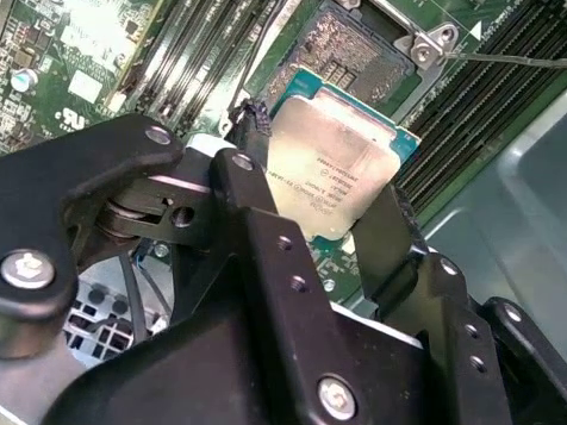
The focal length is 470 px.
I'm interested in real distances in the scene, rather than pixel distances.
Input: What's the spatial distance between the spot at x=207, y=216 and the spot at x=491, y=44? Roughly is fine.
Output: Estimated: 6in.
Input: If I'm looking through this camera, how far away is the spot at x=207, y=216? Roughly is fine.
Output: Looks like 4in.
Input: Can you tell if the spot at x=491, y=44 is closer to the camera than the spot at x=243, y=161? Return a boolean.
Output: false
